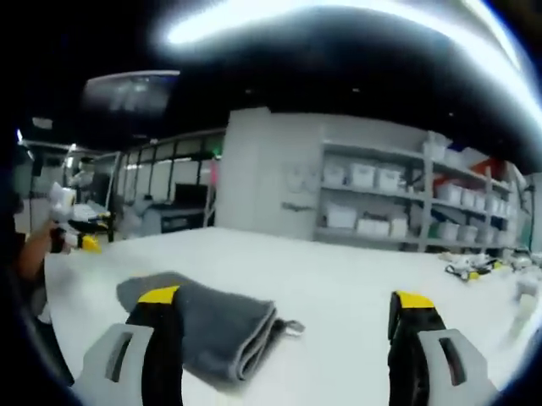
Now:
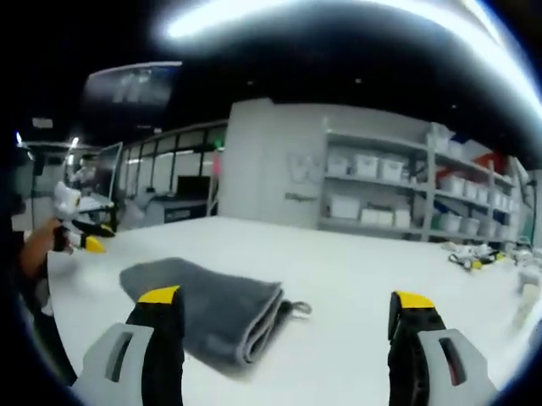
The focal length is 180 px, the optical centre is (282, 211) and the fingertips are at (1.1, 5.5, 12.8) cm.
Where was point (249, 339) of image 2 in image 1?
[242, 357]
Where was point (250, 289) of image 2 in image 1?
[244, 307]
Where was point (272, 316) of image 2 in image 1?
[265, 335]
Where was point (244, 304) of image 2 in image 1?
[238, 322]
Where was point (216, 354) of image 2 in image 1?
[210, 370]
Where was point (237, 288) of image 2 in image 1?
[231, 305]
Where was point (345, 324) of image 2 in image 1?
[338, 341]
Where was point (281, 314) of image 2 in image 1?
[274, 331]
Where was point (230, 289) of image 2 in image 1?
[225, 306]
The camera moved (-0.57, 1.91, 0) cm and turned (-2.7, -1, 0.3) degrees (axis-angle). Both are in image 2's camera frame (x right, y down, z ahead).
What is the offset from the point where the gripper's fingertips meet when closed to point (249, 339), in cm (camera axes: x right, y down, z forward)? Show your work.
In image 1: (242, 357)
Lens distortion: too large to triangulate
Depth by eye ≈ 18.4 cm
Right of the camera ≈ -4.2 cm
Down from the camera ≈ 16.3 cm
From the fingertips = (right, down, depth) - fingertips = (-4.2, 16.3, 18.4) - (1.1, 5.5, 12.8) = (-5.3, 10.8, 5.6) cm
Between the fingers? no
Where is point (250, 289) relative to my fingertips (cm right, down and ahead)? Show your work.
In image 1: (244, 307)
Lens distortion: too large to triangulate
Depth by eye ≈ 29.7 cm
Right of the camera ≈ -5.7 cm
Down from the camera ≈ 14.0 cm
From the fingertips = (right, down, depth) - fingertips = (-5.7, 14.0, 29.7) - (1.1, 5.5, 12.8) = (-6.8, 8.5, 16.9) cm
Between the fingers? no
